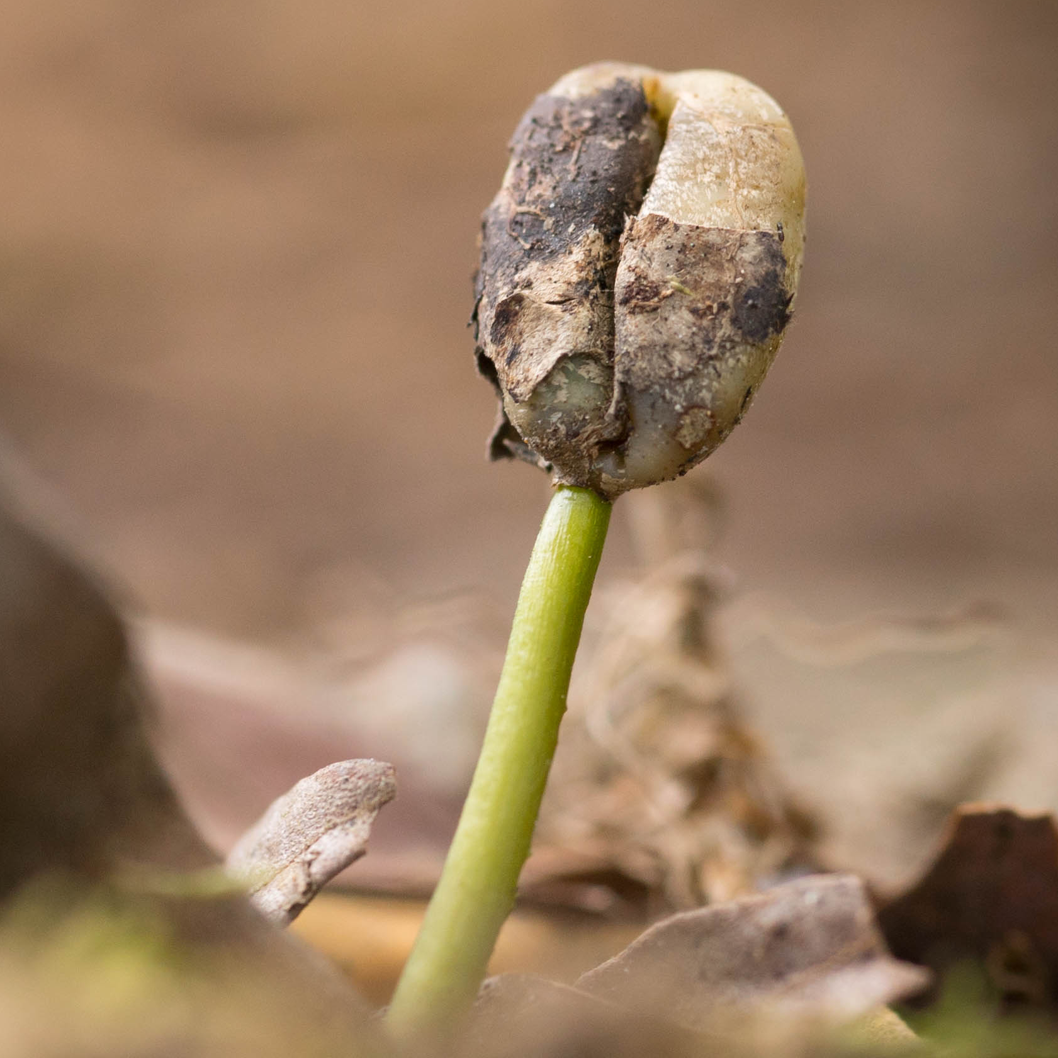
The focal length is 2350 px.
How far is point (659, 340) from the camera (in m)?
0.109
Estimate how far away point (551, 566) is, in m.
0.112
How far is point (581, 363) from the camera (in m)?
0.111
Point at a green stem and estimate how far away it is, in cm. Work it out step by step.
Position in the image: (507, 768)
Edge pixels: (425, 1029), (590, 491)
Apparent size = sqrt((590 - 425)^2 + (1029 - 491)^2) = 563 px
Physical size ≈ 2.6 cm
Depth = focal length * physical size / apparent size = 2350 * 2.6 / 563 = 10.9 cm
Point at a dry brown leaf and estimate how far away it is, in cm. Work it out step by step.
Position in the image: (761, 958)
Edge pixels: (577, 984), (926, 972)
Apparent size = sqrt((926 - 577)^2 + (984 - 972)^2) = 349 px
Physical size ≈ 1.7 cm
Depth = focal length * physical size / apparent size = 2350 * 1.7 / 349 = 11.4 cm
